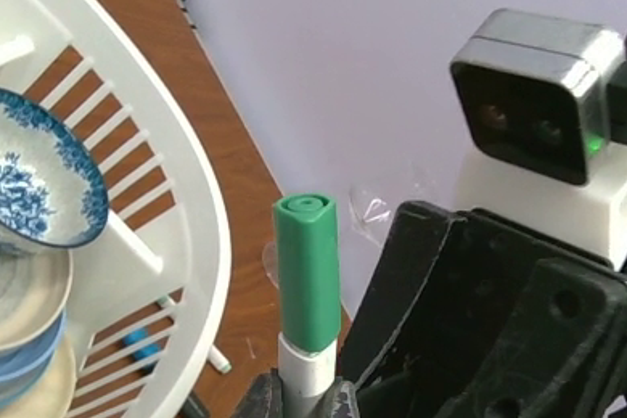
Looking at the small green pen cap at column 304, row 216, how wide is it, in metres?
About 0.012m
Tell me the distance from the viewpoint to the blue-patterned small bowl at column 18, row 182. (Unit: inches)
About 17.4in
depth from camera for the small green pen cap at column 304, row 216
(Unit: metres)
About 0.118m
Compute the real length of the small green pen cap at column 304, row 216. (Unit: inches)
About 1.3in
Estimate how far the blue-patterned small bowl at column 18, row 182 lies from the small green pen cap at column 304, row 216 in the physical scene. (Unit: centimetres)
About 39.6cm
